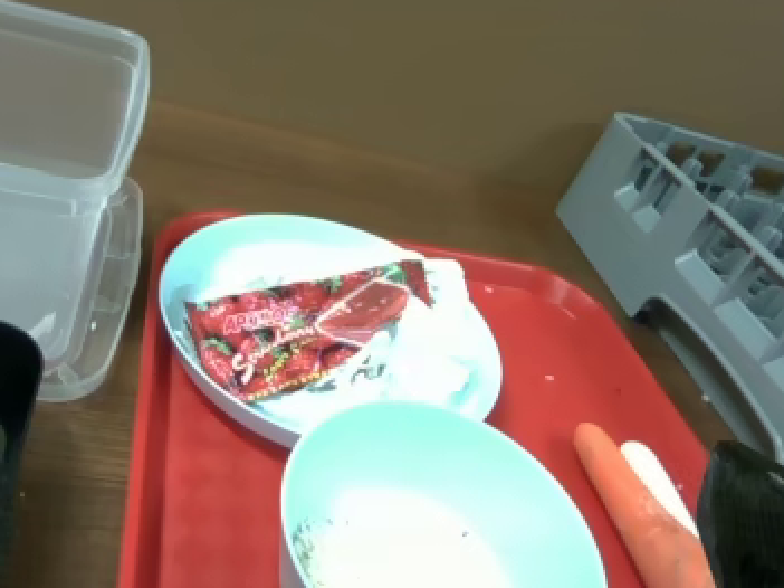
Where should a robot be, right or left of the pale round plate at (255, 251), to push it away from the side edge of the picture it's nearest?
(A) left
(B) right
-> A
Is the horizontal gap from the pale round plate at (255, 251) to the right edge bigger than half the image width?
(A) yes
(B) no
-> A
